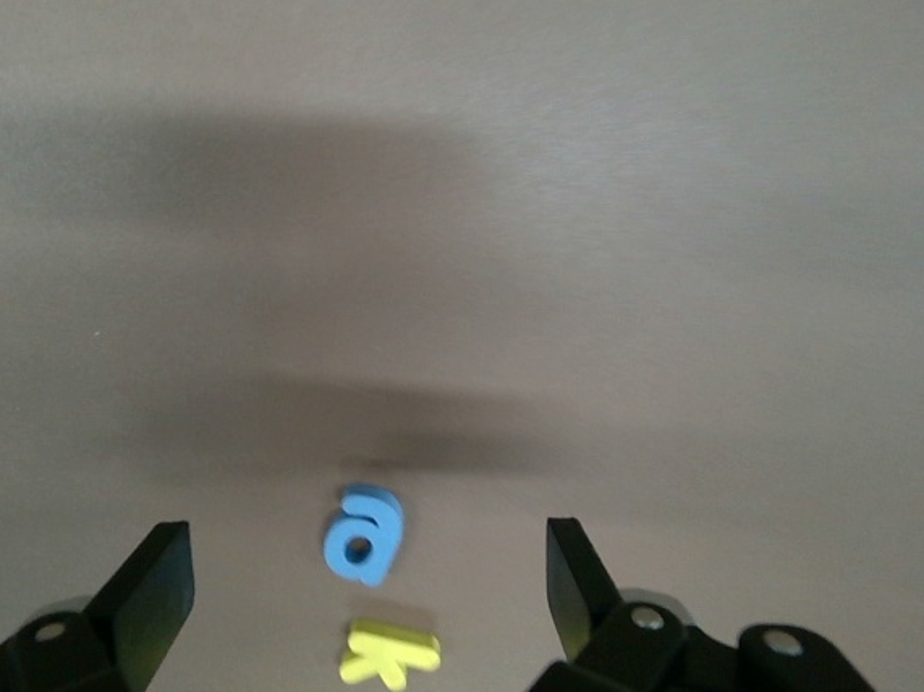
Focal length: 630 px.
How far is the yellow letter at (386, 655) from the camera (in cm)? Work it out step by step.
True size ≈ 3.4 cm
Edge pixels: (347, 649), (439, 665)
Size in pixels = √((439 - 347)² + (665 - 649)²) = 93 px
Depth = focal length × true size / size in pixels = 630 × 3.4 / 93 = 23.0 cm
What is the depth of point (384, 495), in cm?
21.4
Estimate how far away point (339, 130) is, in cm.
18.8
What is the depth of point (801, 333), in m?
0.201
